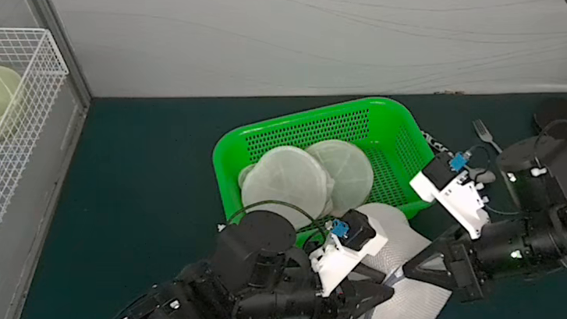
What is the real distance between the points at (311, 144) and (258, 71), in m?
0.23
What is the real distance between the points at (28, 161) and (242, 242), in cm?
37.4
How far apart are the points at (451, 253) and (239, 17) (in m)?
0.71
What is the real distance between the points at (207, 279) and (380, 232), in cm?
18.2
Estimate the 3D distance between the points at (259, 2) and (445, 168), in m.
0.63
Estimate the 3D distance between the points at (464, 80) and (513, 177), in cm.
76.0
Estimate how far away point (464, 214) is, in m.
0.59
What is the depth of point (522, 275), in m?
0.57
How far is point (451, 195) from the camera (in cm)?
60.3
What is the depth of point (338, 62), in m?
1.19
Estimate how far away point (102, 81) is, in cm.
124.0
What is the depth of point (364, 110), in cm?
110.4
